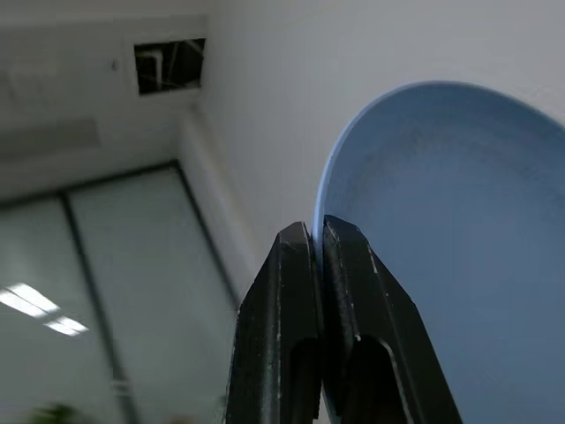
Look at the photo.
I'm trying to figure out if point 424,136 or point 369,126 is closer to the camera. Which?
Point 369,126.
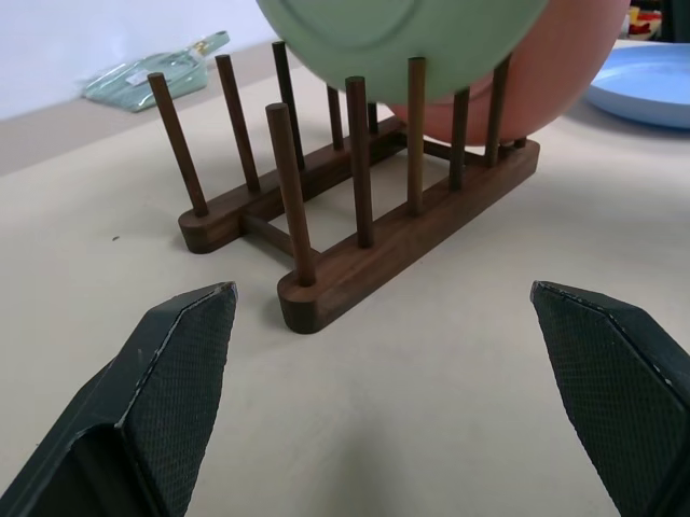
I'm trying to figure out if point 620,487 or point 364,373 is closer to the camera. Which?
Point 620,487.
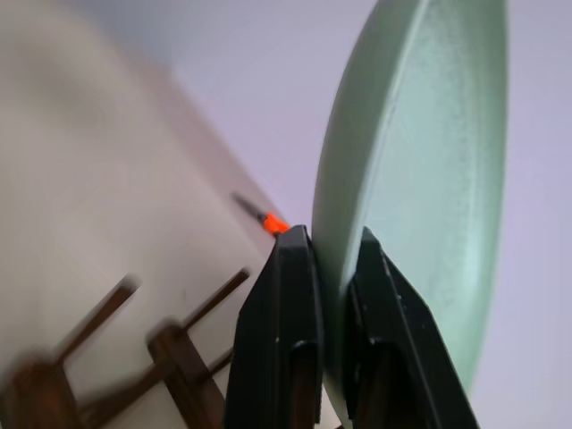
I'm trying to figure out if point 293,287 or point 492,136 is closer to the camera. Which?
Point 293,287.
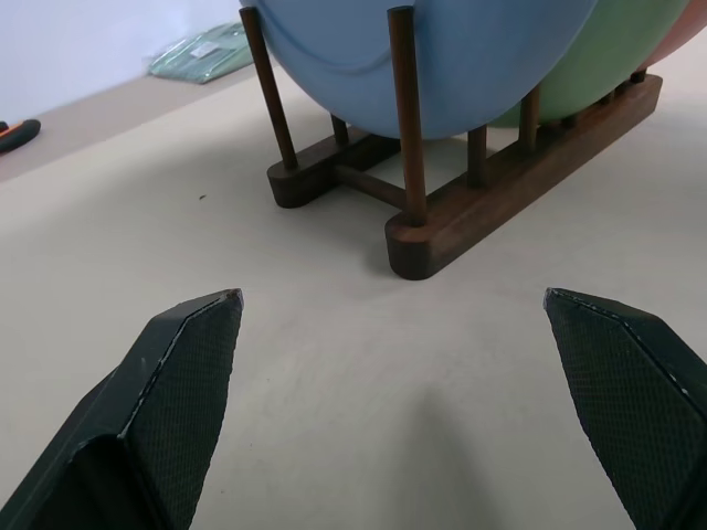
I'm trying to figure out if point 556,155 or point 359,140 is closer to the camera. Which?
Point 556,155.
